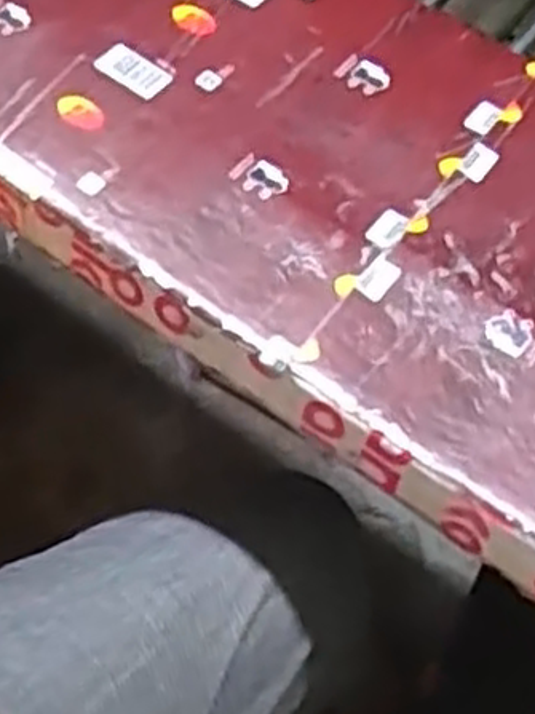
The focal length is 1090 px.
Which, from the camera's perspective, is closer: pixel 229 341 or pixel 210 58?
pixel 229 341

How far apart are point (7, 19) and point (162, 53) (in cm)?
8.8

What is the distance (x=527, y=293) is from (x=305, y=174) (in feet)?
0.403

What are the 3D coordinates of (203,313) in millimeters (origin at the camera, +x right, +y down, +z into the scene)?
(-29, -20, 502)

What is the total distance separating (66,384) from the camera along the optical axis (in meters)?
1.263

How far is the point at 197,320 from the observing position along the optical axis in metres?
0.506

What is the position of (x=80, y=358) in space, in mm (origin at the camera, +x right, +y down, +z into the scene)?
(-216, 2, 1257)

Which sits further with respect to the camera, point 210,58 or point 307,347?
point 210,58

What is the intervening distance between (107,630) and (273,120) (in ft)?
0.889

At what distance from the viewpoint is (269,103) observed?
0.577 meters

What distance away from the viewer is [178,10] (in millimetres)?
599

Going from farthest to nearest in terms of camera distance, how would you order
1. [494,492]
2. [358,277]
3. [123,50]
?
[123,50]
[358,277]
[494,492]

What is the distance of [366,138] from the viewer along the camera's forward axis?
565mm

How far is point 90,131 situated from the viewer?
0.548 metres

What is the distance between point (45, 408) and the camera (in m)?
1.267

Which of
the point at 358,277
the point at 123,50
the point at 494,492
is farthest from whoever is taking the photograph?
the point at 123,50

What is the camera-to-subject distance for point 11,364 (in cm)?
125.0

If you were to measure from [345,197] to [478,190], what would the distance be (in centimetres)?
6.8

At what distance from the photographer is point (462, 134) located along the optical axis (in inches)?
22.41

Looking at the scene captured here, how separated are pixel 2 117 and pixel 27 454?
0.787 m

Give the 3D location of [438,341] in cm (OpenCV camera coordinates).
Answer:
(7.8, -0.8, 50.4)

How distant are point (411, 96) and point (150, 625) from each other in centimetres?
30.5
